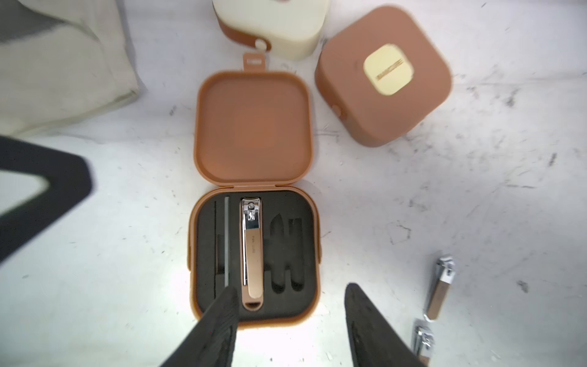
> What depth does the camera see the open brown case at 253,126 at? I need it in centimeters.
Around 19.6 cm.
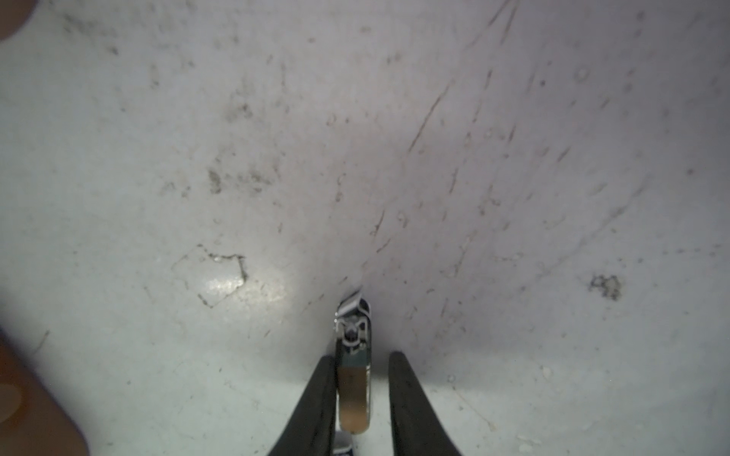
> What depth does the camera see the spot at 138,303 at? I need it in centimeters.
Around 9.1 cm.
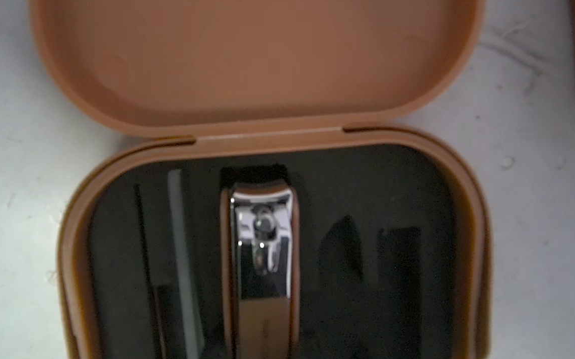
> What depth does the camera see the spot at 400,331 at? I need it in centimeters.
Around 10.1 cm.
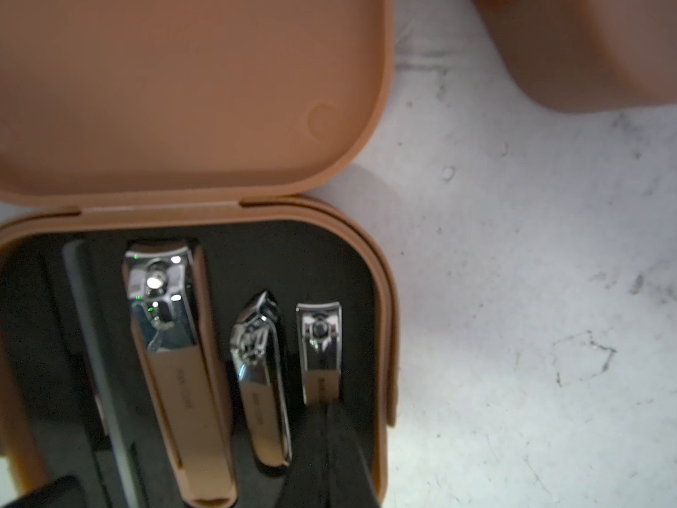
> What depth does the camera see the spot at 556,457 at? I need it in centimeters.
Around 12.8 cm.
